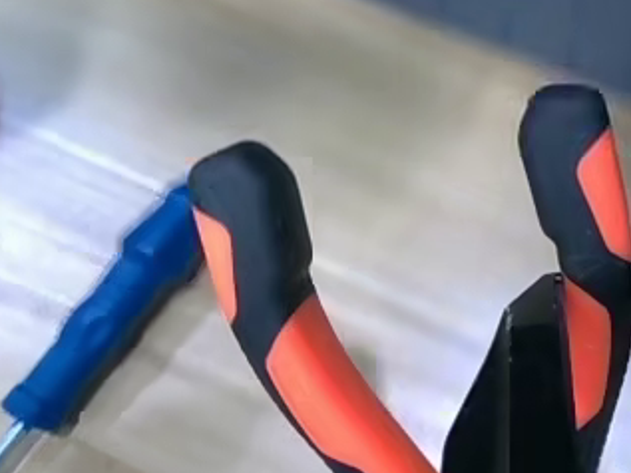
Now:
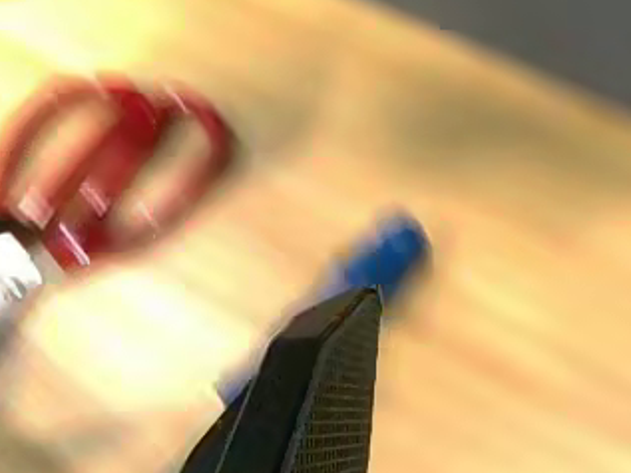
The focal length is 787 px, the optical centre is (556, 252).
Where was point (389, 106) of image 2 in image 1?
[165, 33]
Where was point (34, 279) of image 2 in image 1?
out of view
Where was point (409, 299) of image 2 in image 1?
[205, 270]
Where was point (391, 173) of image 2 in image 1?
[174, 119]
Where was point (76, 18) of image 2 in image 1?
out of view
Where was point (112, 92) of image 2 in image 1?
out of view
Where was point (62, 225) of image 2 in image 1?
out of view
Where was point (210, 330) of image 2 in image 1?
out of view
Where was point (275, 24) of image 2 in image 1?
out of view
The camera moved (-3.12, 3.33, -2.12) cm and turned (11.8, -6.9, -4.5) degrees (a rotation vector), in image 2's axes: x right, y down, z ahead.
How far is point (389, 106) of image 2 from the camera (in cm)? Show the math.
Same point in image 1: (165, 33)
Lens distortion: small
Corrected for the turn = (165, 33) rotated by (-11.8, 6.9, 4.5) degrees = (299, 183)
Parallax in x = 299 - 389 = -90 px
Pixels from centre = 299 - 556 = -257 px
Depth = (focal length * move right - pixels from centre * move ahead) / parallax = (787 * (-3.12) - (-257) * (-2.12)) / (-90) = (-2455.44 - 544.84) / (-90) = -3000.28 / (-90) = 33.3 cm
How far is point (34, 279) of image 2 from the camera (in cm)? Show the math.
Same point in image 1: out of view, so can't triangulate
Depth: about 27.4 cm
